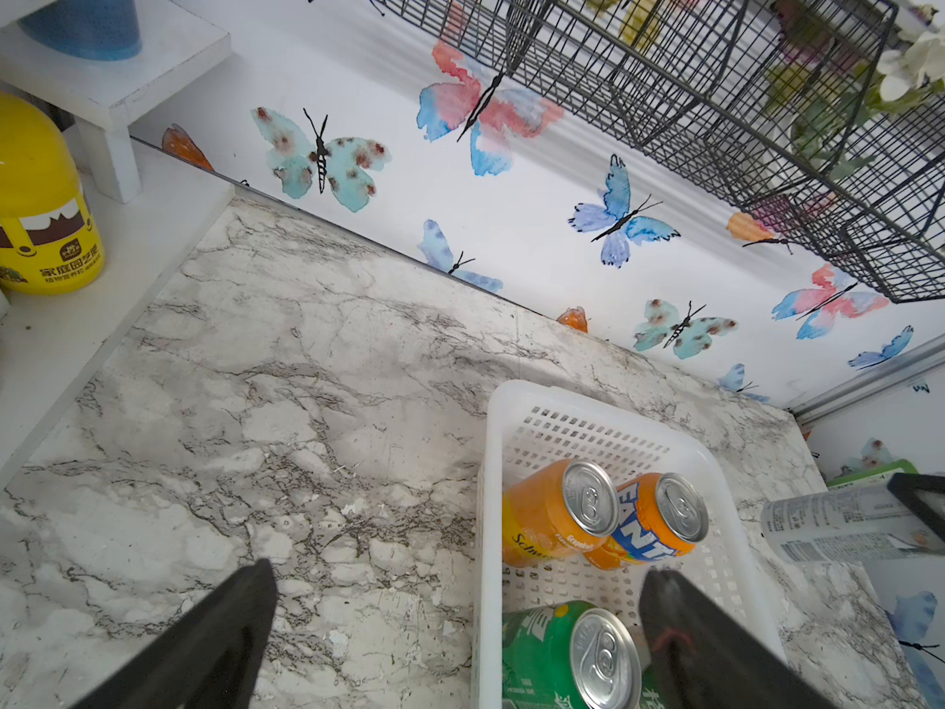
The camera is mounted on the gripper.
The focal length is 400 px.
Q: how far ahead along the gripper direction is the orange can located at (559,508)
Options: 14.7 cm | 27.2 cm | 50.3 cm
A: 14.7 cm
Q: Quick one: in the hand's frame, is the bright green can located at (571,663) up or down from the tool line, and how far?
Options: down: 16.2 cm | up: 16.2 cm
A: down: 16.2 cm
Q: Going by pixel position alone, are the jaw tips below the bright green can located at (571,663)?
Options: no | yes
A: no
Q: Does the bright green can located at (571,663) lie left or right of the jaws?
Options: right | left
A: right
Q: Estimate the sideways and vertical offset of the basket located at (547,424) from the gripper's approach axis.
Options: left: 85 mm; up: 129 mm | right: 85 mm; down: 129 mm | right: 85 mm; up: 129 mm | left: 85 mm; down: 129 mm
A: right: 85 mm; down: 129 mm
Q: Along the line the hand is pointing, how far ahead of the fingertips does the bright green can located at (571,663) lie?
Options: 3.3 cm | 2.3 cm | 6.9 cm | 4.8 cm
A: 6.9 cm
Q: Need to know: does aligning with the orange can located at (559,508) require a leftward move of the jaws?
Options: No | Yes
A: No
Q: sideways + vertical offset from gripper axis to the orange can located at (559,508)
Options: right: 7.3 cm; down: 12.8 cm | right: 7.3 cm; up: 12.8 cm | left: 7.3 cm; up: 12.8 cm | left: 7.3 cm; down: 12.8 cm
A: right: 7.3 cm; down: 12.8 cm
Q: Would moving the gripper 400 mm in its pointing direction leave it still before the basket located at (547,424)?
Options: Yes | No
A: No
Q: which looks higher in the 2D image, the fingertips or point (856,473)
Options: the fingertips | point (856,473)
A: point (856,473)
